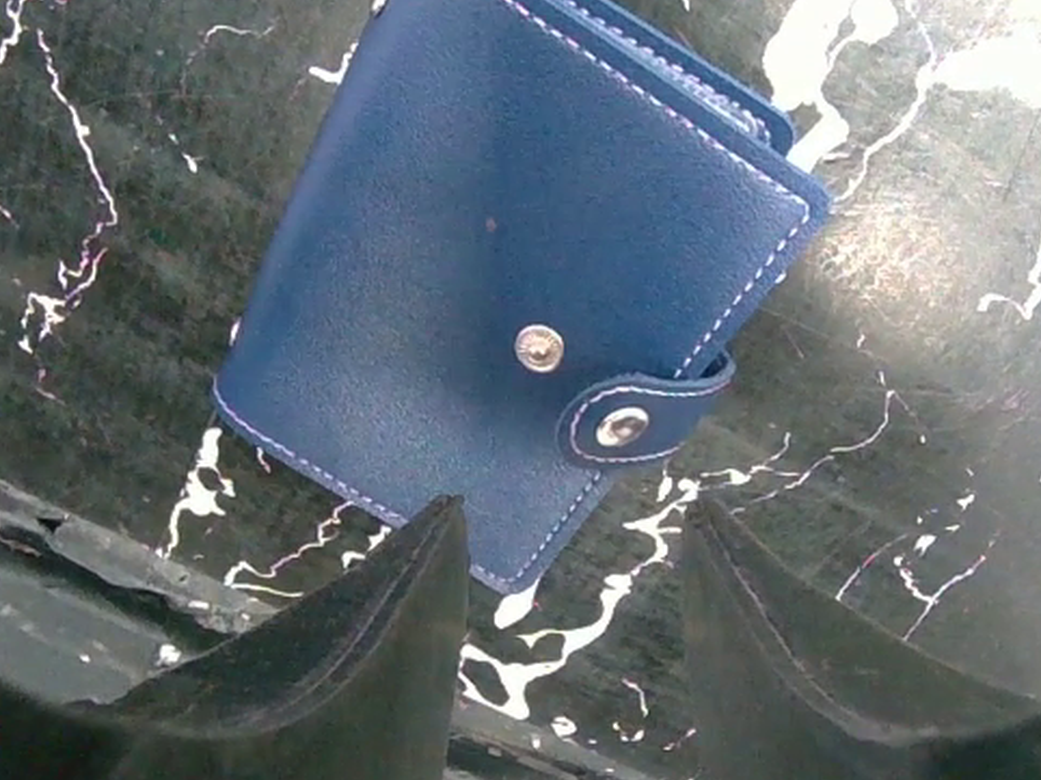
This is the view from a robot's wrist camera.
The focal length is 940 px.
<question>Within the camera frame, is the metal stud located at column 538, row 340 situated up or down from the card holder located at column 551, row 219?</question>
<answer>down</answer>
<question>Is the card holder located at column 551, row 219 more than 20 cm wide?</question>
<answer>no</answer>
